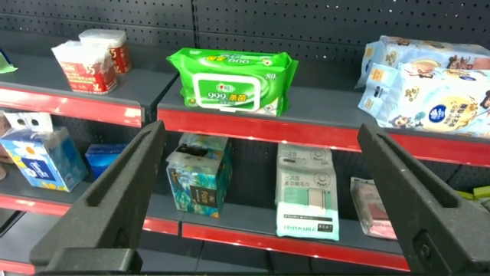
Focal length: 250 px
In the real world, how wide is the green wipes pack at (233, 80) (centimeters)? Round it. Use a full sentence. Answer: The green wipes pack at (233, 80) is approximately 10 cm in width.
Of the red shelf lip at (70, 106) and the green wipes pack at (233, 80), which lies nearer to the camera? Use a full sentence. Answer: Out of the red shelf lip at (70, 106) and the green wipes pack at (233, 80), closest to the camera is the green wipes pack.
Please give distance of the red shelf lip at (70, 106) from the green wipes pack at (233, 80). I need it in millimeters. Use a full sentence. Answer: Taking depth into account, the red shelf lip at (70, 106) and the green wipes pack at (233, 80) are 327 mm apart.
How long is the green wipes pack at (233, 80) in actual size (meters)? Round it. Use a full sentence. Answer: In the real world, the longest dimension of the green wipes pack at (233, 80) is about 0.19 m.
